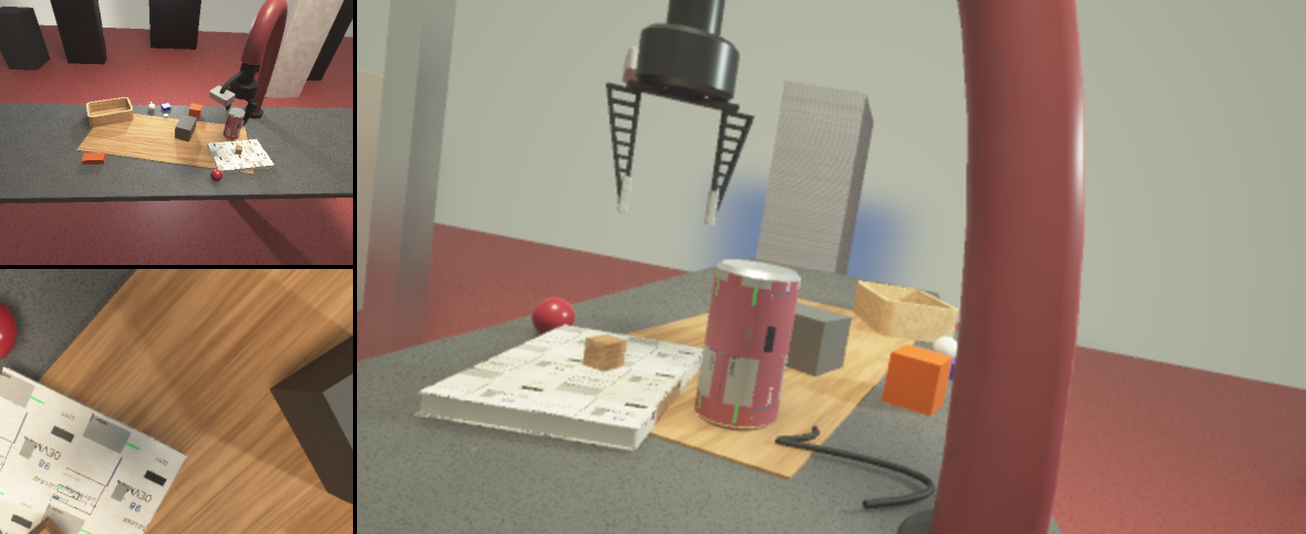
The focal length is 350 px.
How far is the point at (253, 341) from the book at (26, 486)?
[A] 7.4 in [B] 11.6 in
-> A
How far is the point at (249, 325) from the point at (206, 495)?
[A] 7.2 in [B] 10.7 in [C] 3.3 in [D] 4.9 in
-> D
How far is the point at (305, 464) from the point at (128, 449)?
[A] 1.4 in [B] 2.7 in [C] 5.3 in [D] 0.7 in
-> C
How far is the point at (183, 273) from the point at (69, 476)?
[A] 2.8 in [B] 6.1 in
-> B
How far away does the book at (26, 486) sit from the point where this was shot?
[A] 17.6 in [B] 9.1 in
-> B
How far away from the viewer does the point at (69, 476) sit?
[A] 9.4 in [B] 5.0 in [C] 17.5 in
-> A
